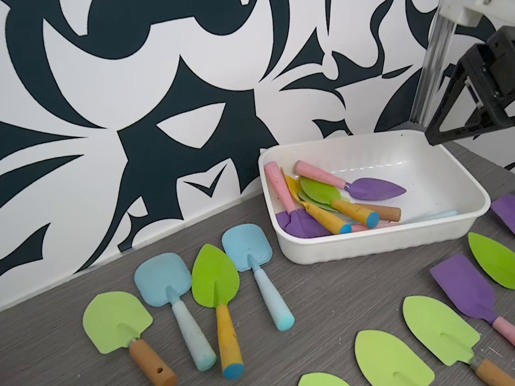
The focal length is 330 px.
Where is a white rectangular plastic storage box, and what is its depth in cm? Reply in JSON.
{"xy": [395, 157], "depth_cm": 67.7}
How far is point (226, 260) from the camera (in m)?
0.50
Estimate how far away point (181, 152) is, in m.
0.54
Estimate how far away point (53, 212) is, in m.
0.47
